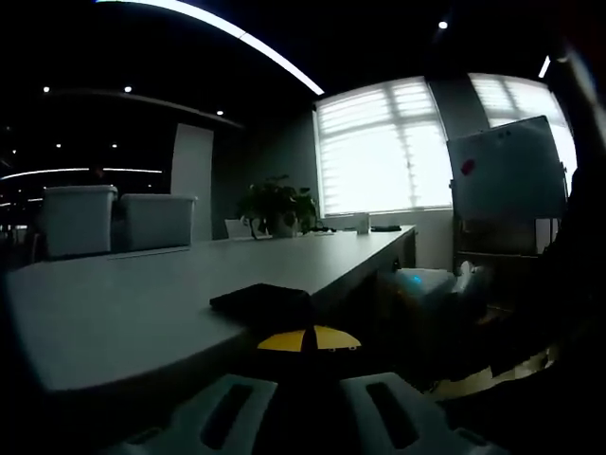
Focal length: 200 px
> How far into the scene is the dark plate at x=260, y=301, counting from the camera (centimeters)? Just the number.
11.2
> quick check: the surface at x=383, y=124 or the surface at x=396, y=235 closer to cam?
surface at x=396, y=235
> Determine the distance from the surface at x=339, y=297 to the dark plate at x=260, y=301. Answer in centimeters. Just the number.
9.1
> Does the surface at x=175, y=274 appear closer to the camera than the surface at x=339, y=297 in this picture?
No.
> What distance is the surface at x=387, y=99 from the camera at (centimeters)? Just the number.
209.3
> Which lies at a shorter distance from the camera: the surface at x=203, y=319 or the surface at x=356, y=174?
surface at x=203, y=319
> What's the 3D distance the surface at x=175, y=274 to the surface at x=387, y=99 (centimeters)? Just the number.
288.8
